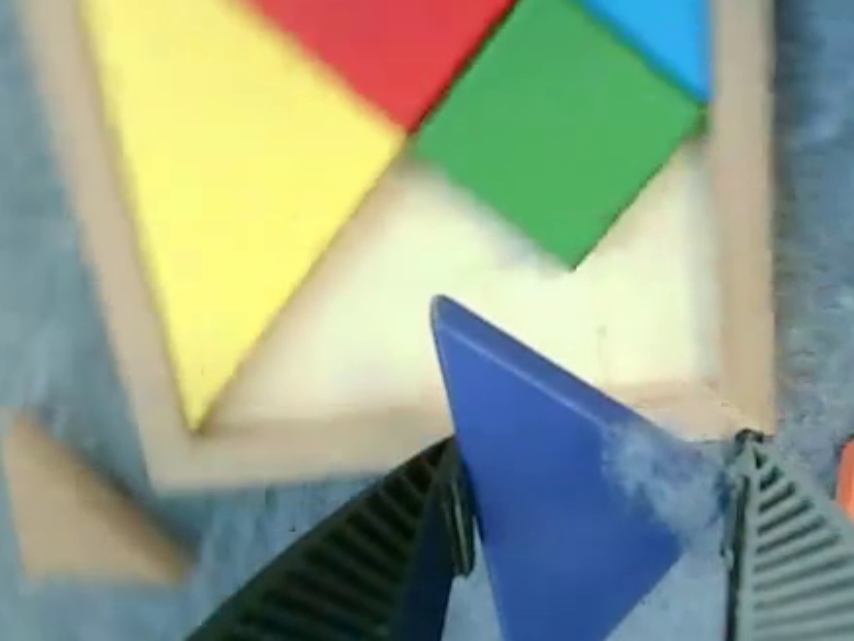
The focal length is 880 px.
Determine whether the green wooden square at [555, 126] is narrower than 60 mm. Yes.
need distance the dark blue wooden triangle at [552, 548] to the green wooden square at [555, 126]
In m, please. 0.067 m.
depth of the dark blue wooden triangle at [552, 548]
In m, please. 0.120 m.
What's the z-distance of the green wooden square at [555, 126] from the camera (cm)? 14.6 cm.
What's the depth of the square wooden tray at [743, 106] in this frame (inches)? 5.7 in.
